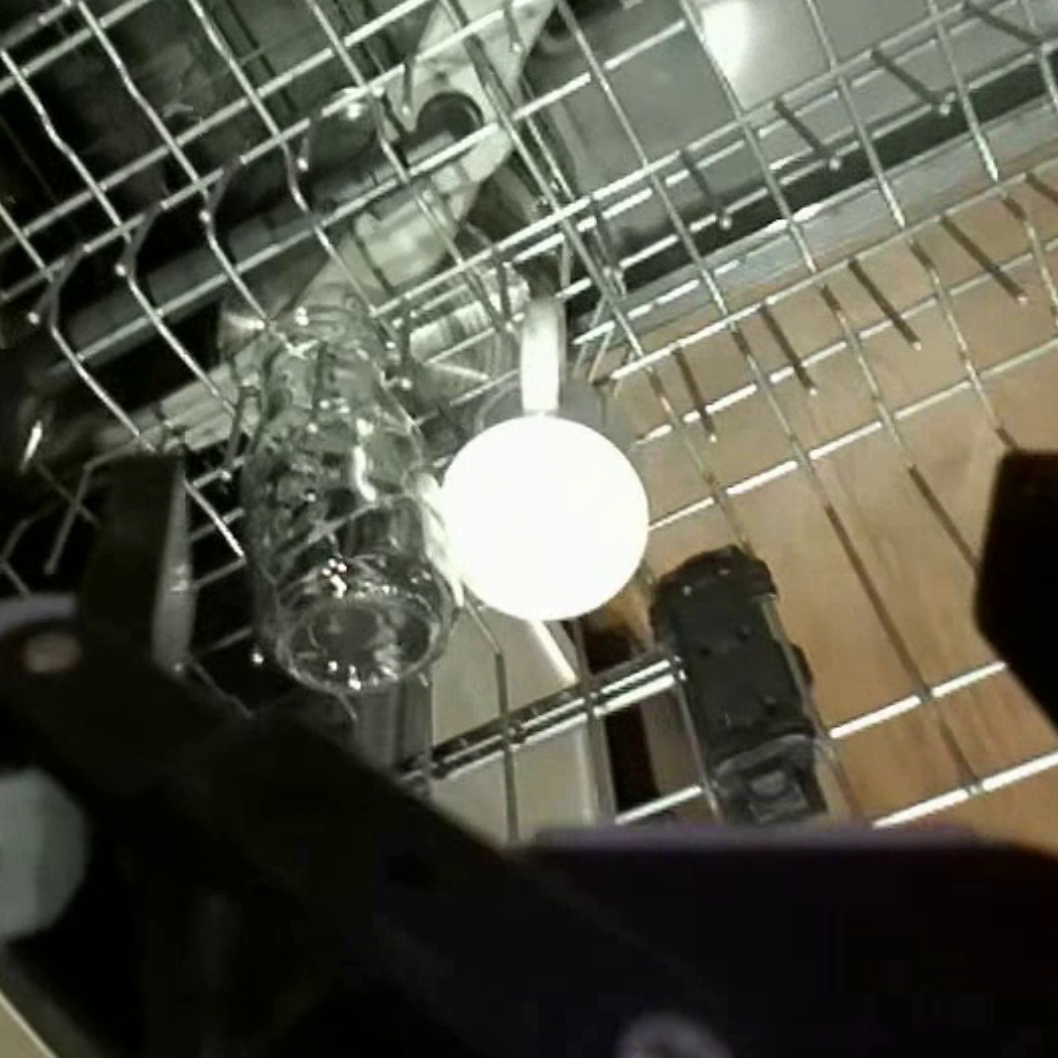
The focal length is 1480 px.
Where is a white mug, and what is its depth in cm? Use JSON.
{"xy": [543, 518], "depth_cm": 57.0}
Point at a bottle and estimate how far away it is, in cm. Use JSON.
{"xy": [339, 529], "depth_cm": 53.5}
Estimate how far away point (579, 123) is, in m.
0.618
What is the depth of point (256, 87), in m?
0.616
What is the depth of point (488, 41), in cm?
61.3
